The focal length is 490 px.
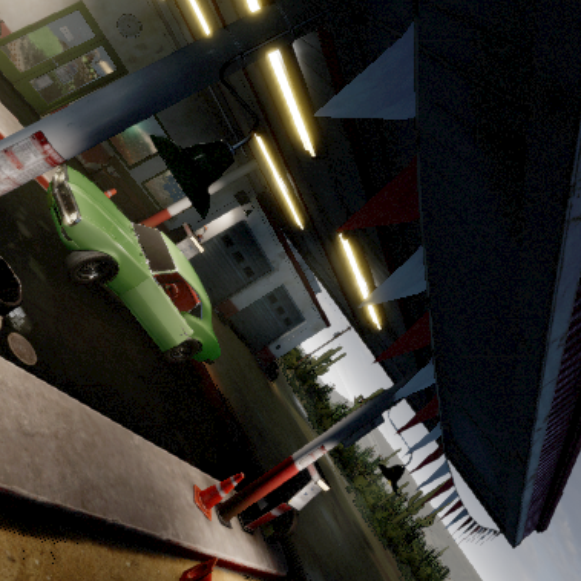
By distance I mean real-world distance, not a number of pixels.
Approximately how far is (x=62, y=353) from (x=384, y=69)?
21.4 ft

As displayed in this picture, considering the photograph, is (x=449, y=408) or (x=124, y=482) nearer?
(x=124, y=482)

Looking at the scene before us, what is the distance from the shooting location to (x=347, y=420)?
26.7 feet

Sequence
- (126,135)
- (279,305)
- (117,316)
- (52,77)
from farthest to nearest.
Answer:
(279,305)
(126,135)
(52,77)
(117,316)

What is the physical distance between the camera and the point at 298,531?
42.7ft

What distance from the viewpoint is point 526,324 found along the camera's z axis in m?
2.95

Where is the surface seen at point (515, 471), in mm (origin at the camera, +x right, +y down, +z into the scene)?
(2651, 2103, 5531)

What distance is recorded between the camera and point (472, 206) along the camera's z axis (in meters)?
3.38

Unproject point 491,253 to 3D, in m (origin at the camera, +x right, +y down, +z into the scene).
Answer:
(1.54, -0.28, 3.54)

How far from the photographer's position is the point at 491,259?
142 inches

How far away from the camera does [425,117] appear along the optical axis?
3.28 metres

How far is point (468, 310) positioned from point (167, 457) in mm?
5001

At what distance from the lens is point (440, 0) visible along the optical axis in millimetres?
2390

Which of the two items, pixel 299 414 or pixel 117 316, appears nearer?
pixel 117 316

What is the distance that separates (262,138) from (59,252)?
4.29m

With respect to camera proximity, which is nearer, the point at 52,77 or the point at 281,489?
the point at 281,489

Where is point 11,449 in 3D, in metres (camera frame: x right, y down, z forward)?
(-2.31, 1.33, 4.63)

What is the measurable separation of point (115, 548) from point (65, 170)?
6.33m

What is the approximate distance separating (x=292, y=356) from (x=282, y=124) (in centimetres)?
4545

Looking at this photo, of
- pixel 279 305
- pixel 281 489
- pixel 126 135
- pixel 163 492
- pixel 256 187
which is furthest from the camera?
pixel 279 305

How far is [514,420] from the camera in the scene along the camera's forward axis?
14.5 ft

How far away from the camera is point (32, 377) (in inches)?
220

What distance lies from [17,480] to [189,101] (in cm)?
1274
